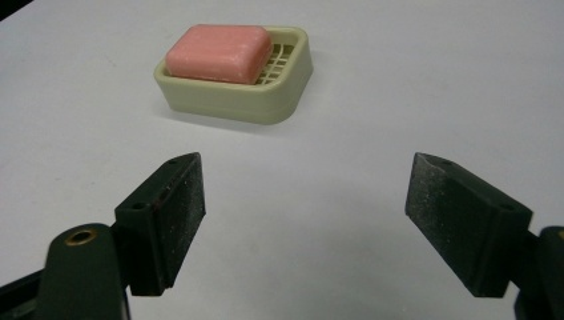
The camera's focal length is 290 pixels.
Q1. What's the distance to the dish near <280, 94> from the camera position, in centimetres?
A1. 21 cm

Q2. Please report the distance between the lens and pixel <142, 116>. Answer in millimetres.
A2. 264 mm

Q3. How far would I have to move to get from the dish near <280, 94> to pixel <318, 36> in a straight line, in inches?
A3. 5 in

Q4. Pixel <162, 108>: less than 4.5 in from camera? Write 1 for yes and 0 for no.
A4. 0

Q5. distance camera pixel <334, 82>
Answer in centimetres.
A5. 24 cm

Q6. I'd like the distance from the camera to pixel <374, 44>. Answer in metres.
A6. 0.26 m

